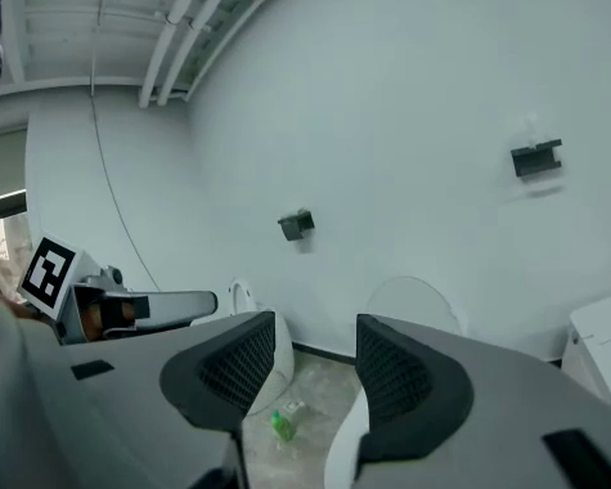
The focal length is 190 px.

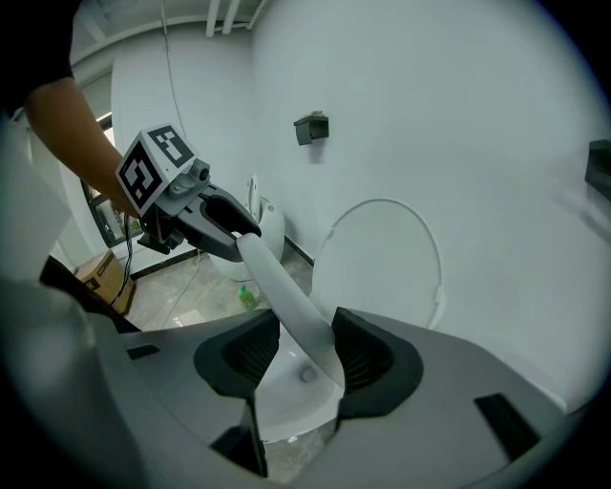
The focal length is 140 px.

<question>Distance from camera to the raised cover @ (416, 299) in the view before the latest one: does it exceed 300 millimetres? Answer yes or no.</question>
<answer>Yes</answer>
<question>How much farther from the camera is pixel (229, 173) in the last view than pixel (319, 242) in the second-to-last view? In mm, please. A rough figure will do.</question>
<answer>309 millimetres</answer>
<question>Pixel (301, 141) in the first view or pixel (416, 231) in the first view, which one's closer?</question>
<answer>Pixel (416, 231) in the first view</answer>
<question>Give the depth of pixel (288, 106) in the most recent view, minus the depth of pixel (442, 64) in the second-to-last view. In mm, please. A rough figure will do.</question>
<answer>324 millimetres</answer>
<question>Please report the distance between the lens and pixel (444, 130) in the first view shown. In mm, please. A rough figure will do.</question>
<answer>Around 565 millimetres</answer>
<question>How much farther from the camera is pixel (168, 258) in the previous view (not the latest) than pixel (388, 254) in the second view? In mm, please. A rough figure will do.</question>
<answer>1242 millimetres</answer>
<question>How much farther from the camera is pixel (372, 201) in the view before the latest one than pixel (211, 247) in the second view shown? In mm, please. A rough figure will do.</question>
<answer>699 millimetres</answer>
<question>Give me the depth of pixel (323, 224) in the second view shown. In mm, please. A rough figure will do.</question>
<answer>Around 966 millimetres</answer>
